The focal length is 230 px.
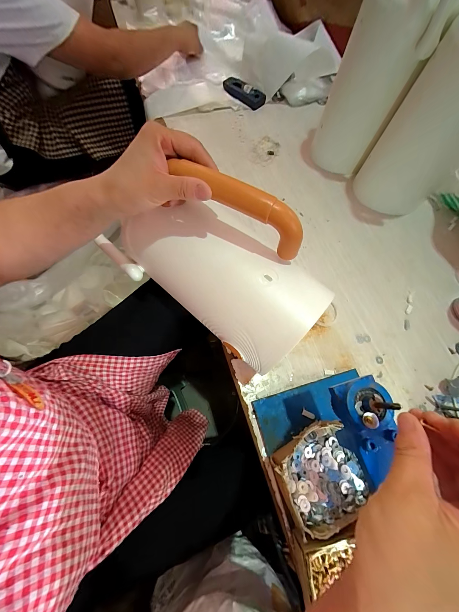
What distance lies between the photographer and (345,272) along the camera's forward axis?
50.6 cm

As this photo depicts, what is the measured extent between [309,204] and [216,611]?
0.768m

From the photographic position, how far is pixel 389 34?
1.257 feet

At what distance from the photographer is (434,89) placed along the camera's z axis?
38.8 cm

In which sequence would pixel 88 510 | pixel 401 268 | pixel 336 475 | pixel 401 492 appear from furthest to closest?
1. pixel 401 268
2. pixel 336 475
3. pixel 88 510
4. pixel 401 492

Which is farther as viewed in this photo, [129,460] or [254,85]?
[254,85]

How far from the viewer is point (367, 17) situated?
0.391 metres

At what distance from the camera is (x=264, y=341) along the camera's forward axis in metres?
0.274

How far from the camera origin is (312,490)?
1.103 feet

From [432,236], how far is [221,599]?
2.632 feet

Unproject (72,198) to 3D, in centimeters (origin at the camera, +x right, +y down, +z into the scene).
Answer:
(-17.8, -12.2, 26.7)

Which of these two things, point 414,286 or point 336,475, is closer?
point 336,475

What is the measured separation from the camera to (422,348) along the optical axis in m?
0.450

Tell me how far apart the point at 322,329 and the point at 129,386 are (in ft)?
1.282

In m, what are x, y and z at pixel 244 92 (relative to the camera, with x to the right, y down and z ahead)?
(0.043, -0.623, 0.683)

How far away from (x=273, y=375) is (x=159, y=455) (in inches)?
10.40

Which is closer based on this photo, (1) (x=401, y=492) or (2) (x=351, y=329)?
(1) (x=401, y=492)

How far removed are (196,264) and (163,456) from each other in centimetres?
38.0

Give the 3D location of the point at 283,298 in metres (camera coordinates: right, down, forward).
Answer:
(0.062, -0.009, 0.267)

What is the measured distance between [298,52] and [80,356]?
36.95 inches

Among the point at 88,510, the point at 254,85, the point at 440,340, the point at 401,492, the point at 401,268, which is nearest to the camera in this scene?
the point at 401,492

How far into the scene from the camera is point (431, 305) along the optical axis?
18.95 inches

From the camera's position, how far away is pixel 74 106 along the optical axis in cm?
72.8
